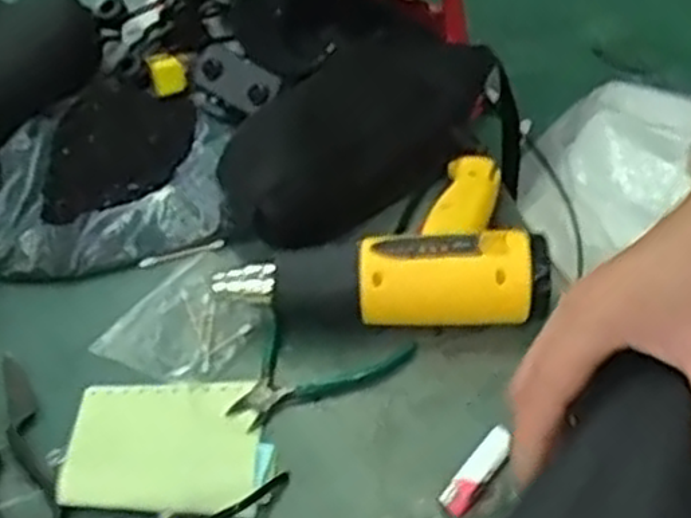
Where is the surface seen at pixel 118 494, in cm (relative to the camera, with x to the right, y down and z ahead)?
(-15.9, 16.6, 66.7)

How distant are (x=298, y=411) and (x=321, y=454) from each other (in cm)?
4.1

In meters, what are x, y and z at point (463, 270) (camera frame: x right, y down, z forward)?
(0.091, 0.009, 0.725)

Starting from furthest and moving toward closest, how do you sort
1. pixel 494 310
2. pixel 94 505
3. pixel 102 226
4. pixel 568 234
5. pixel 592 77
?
pixel 592 77
pixel 568 234
pixel 102 226
pixel 494 310
pixel 94 505

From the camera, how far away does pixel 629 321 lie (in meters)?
0.35

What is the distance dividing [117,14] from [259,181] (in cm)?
36.0

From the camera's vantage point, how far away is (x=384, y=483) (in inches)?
26.91

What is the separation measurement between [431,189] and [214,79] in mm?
234

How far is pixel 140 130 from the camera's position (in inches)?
36.65

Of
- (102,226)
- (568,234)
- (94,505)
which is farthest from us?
(568,234)

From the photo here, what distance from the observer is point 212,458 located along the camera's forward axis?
0.70 m

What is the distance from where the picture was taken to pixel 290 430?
28.44 inches

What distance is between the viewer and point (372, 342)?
2.497 feet

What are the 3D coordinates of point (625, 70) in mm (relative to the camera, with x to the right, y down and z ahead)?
(728, -486, 2464)

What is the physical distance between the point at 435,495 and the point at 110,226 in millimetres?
381

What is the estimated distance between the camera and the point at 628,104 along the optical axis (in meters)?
1.47

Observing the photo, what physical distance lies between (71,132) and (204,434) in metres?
0.38

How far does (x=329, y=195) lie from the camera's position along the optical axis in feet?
2.72

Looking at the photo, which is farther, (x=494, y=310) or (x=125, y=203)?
(x=125, y=203)

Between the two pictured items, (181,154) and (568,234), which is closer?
(181,154)

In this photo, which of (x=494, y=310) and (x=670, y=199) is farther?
(x=670, y=199)

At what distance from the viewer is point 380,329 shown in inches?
30.03

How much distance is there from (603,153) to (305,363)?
0.80 metres
